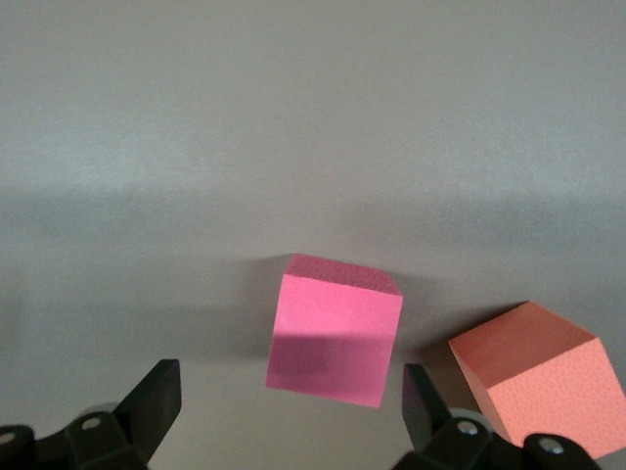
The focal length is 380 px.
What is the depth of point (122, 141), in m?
0.23
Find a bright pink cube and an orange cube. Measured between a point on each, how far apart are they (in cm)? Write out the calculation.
Bright pink cube: pixel (335, 334), depth ≈ 18.6 cm
Orange cube: pixel (543, 378), depth ≈ 18.7 cm
Offset across the image ≈ 10.6 cm
Depth offset = 18.7 − 18.6 = 0.1 cm
Distance = √(offset across the image² + depth offset²) = √(10.6² + 0.1²) = 10.6 cm
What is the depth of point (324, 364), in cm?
18.8
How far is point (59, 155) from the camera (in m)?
0.24
